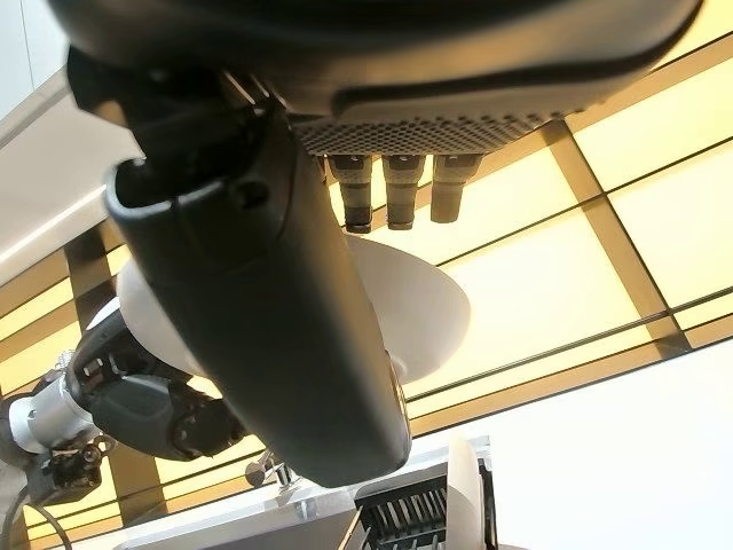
**Question:** The spot at x=341, y=165 or the spot at x=31, y=397, which one's closer?
**Answer:** The spot at x=341, y=165, it seems.

**Question:** Which of the two, the spot at x=464, y=120 or the spot at x=48, y=479, is further from the camera?
**Answer:** The spot at x=48, y=479, by depth.

**Question:** Which lies at the greater depth: the spot at x=399, y=342 or the spot at x=316, y=269?
**Answer:** The spot at x=399, y=342 is the more distant one.

**Question:** Range to the spot at x=305, y=261, in cm?
**Answer:** Roughly 6.7cm.

**Question:** What's the 3D distance the spot at x=305, y=261 to the spot at x=464, y=120, in cm?
**Answer:** About 4.0cm apart.

